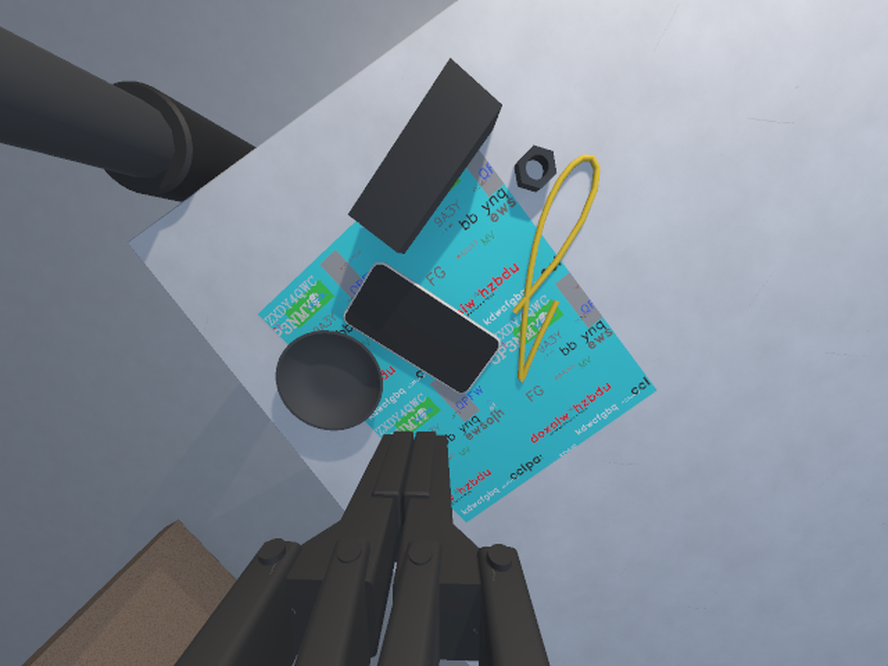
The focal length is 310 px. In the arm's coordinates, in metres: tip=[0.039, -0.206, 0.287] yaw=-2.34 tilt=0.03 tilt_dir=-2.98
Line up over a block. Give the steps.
Block: at (426, 158)
Where the gripper would land: (434, 325)
Gap right in the picture ≈ -0.004 m
Gap up in the picture ≈ 0.144 m
Picture right, in the arm's axes = (cos(yaw), sin(yaw)) = (cos(-2.34), sin(-2.34)) = (-0.696, -0.718)
Picture up, in the arm's axes = (-sin(yaw), cos(yaw)) = (0.718, -0.696)
Move = gap right * picture right + gap up * picture up = -0.004 * (-0.696, -0.718) + 0.144 * (0.718, -0.696) = (0.106, -0.097) m
New position = tip + move = (0.039, -0.206) + (0.106, -0.097) = (0.145, -0.303) m
Length of the move = sqrt(0.106^2 + (-0.097)^2) = 0.144 m
Already lined up (within 0.02 m)? 0.144 >= 0.02, so no
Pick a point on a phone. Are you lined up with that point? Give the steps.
Phone: at (421, 328)
Where the gripper would land: (434, 325)
Gap right in the picture ≈ -0.013 m
Gap up in the picture ≈ -0.003 m
Picture right, in the arm's axes = (cos(yaw), sin(yaw)) = (cos(-2.34), sin(-2.34)) = (-0.696, -0.718)
Picture up, in the arm's axes = (-sin(yaw), cos(yaw)) = (0.718, -0.696)
Move = gap right * picture right + gap up * picture up = -0.013 * (-0.696, -0.718) + (-0.003) * (0.718, -0.696) = (0.007, 0.011) m
New position = tip + move = (0.039, -0.206) + (0.007, 0.011) = (0.046, -0.195) m
Length of the move = sqrt(0.007^2 + 0.011^2) = 0.013 m
Lined up (within 0.02 m)? 0.013 < 0.02, so yes
